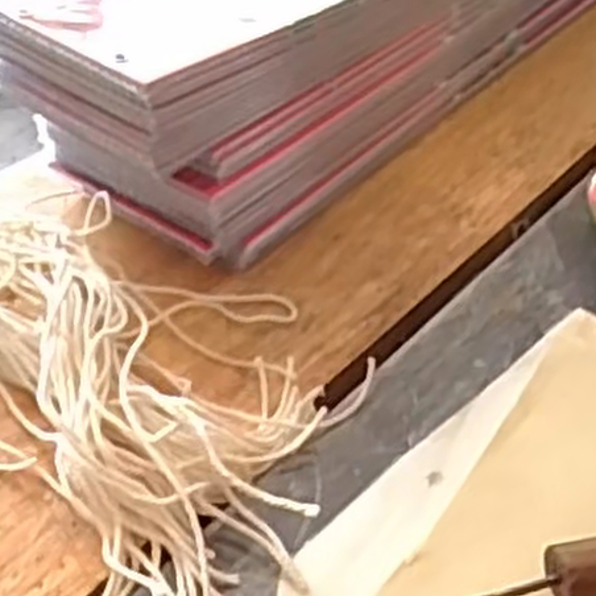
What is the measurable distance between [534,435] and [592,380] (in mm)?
43

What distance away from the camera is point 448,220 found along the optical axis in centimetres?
51.0

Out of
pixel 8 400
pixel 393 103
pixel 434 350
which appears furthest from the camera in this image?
pixel 393 103

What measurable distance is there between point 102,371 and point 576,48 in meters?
0.452

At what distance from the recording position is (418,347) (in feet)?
1.421

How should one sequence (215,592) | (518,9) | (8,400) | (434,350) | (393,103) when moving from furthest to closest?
(518,9), (393,103), (434,350), (8,400), (215,592)

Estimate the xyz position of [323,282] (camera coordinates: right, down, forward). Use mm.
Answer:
(12, -7, 464)

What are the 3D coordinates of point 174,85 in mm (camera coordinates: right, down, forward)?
(-50, -86, 391)

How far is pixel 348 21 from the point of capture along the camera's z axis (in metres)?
0.473

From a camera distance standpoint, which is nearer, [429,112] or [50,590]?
[50,590]

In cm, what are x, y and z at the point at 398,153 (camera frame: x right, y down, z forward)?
(5.7, -8.2, 55.1)

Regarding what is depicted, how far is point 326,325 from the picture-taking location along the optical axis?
0.439 metres

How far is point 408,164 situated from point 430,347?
147 millimetres

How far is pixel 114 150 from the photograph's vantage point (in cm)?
40.7

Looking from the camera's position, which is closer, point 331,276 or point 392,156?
point 331,276

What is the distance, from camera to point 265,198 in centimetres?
45.3

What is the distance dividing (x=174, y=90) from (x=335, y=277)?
4.96 inches

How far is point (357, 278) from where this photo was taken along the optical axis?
469mm

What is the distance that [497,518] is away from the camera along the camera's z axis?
0.363m

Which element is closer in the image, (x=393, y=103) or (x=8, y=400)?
(x=8, y=400)

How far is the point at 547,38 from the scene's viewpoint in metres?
0.681

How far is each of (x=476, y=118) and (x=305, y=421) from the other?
0.277 meters

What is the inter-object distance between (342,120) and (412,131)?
75mm
